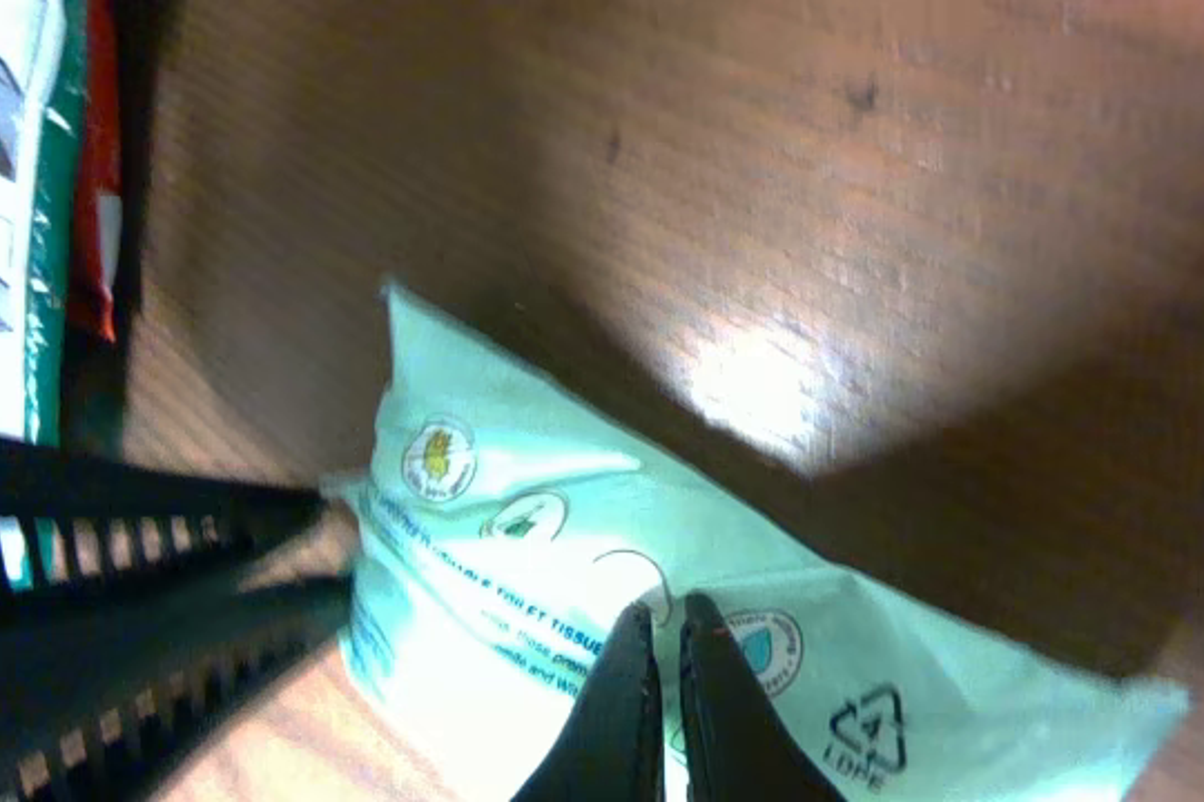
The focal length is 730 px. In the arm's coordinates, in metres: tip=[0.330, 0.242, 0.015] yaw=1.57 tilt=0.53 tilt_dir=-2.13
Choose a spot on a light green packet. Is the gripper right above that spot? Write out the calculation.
Light green packet: at (536, 520)
Going straight down, the gripper lands at: (723, 589)
Error right in the image ≈ -0.025 m
Error up in the image ≈ 0.013 m
Image right, in the arm's axes = (cos(yaw), sin(yaw)) = (cos(1.57), sin(1.57)) = (0.001, 1.000)
Image up, in the arm's axes = (-sin(yaw), cos(yaw)) = (-1.000, 0.001)
Move = error right * image right + error up * image up = -0.025 * (0.001, 1.000) + 0.013 * (-1.000, 0.001) = (-0.013, -0.025) m
Target = tip + move = (0.330, 0.242) + (-0.013, -0.025) = (0.317, 0.217) m
Distance to move = sqrt((-0.013)^2 + (-0.025)^2) = 0.028 m
Lined up (within 0.02 m)? 0.028 >= 0.02, so no
